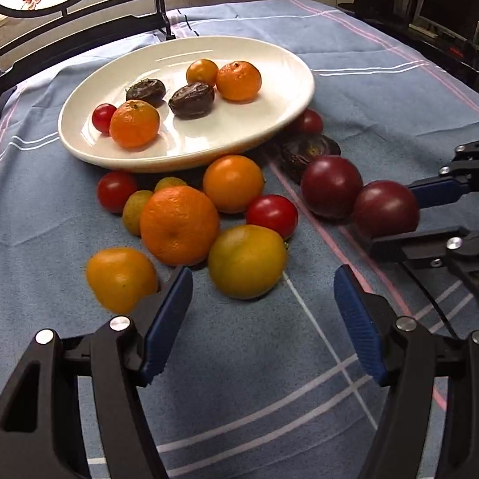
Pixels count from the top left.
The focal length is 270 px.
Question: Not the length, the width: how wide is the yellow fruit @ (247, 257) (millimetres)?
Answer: 37 mm

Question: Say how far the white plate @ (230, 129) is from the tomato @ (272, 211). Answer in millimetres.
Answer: 106 mm

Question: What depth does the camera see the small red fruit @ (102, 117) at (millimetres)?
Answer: 205 mm

